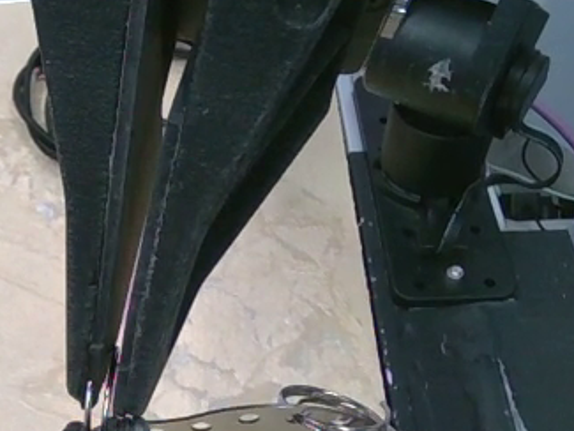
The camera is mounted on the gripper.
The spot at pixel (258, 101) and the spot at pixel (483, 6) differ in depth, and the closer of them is the spot at pixel (258, 101).
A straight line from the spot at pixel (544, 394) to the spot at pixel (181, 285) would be 0.35 m long.
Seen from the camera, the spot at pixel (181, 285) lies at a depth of 0.12 m.
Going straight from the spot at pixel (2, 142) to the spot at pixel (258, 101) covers 0.48 m.
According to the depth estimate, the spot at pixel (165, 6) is 0.11 m from the camera.
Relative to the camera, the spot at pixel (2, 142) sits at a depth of 0.54 m.
